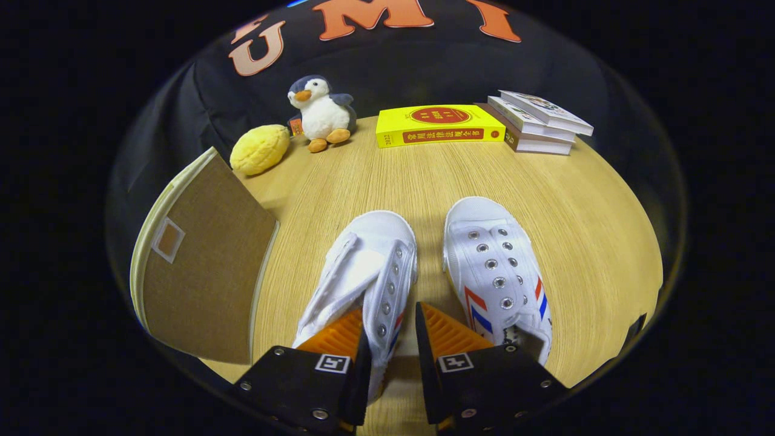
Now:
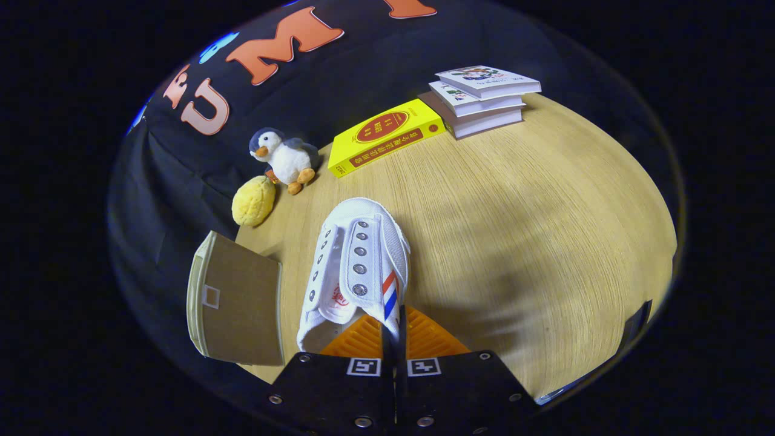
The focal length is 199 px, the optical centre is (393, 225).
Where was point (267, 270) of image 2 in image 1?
[261, 225]
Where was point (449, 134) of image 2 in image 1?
[508, 144]
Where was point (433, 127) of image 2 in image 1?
[495, 133]
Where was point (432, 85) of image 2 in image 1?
[493, 98]
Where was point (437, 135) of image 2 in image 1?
[496, 142]
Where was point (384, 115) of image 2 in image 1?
[443, 107]
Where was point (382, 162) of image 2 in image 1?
[438, 147]
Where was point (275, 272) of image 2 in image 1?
[270, 232]
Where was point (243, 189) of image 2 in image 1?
[256, 130]
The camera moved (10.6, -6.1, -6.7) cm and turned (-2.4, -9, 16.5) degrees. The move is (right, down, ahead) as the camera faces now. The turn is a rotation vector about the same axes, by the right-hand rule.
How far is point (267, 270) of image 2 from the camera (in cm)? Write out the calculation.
Match in image 1: (261, 225)
Lens distortion: too large to triangulate
Depth by eye ≈ 32.4 cm
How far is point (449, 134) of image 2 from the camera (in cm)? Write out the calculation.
Match in image 1: (508, 144)
Lens distortion: too large to triangulate
Depth by eye ≈ 35.2 cm
